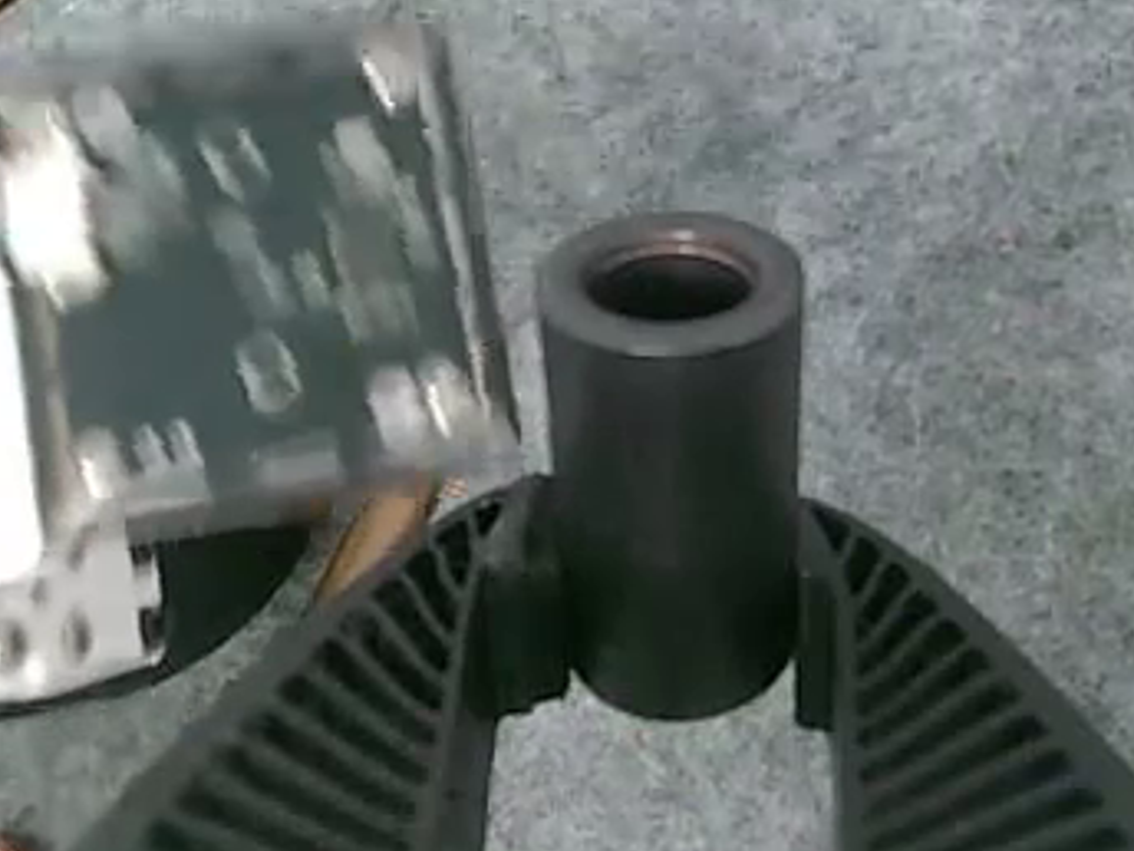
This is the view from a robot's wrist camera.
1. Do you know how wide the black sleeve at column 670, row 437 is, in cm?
About 2.0 cm across.
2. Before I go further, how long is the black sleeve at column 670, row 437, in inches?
It measures roughly 1.6 in.
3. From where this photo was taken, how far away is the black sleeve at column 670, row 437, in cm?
About 11.0 cm.
